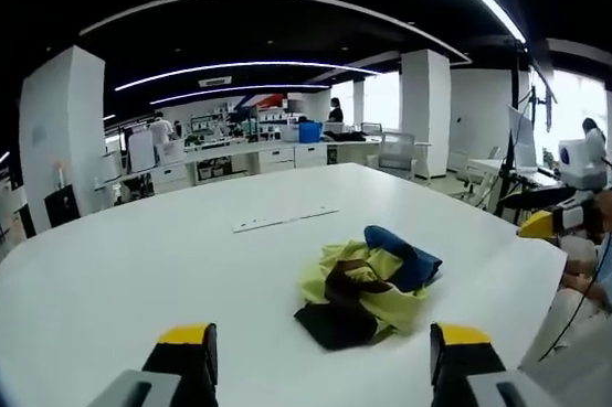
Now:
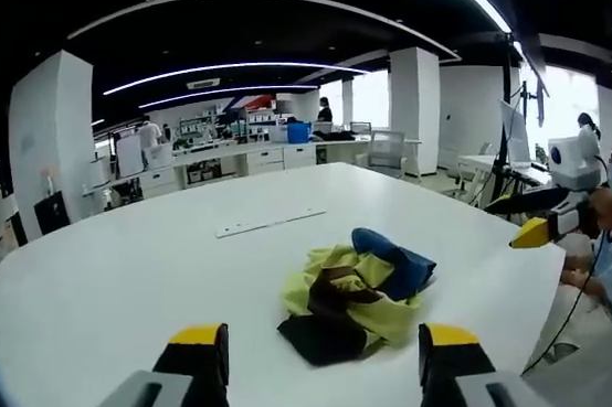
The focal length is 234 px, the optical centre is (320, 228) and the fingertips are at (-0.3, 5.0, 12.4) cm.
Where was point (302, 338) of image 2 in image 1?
[317, 324]
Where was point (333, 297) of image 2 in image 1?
[347, 287]
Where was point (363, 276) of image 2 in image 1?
[375, 268]
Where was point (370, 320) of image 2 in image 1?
[379, 308]
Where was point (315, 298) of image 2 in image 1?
[331, 288]
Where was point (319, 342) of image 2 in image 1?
[333, 328]
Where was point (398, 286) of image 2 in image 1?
[406, 279]
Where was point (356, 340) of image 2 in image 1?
[367, 327]
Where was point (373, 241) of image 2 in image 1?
[384, 237]
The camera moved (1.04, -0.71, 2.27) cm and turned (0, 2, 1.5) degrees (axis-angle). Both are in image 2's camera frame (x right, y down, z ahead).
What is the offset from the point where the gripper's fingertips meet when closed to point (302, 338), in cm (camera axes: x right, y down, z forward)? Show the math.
In image 1: (317, 324)
Lens distortion: too large to triangulate
Estimated depth ≈ 24.8 cm
Right of the camera ≈ -2.2 cm
Down from the camera ≈ 12.7 cm
Offset = (right, down, depth) - fingertips = (-2.2, 12.7, 24.8) - (-0.3, 5.0, 12.4) = (-1.9, 7.7, 12.4) cm
Between the fingers? no
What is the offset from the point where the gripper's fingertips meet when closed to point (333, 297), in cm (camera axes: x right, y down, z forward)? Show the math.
In image 1: (347, 287)
Lens distortion: small
Without the rotation = (347, 287) rotated by (0, -2, -1.5) degrees = (340, 286)
Shift in y = 286 - 297 = -11 px
Pixels from centre = 286 - 228 = 58 px
Depth = (focal length × move down - pixels from centre × move ahead) / shift = (234 × (-0.71) - 58 × 2.27) / (-11) = (-166.14 - 131.66) / (-11) = -297.8 / (-11) = 27.1 cm
Right of the camera ≈ 1.5 cm
Down from the camera ≈ 8.3 cm
Offset = (right, down, depth) - fingertips = (1.5, 8.3, 27.1) - (-0.3, 5.0, 12.4) = (1.8, 3.3, 14.7) cm
Between the fingers? no
